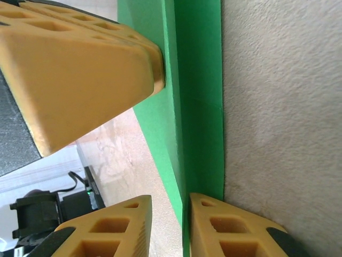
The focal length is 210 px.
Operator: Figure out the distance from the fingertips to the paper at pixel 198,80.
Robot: 2.1 inches
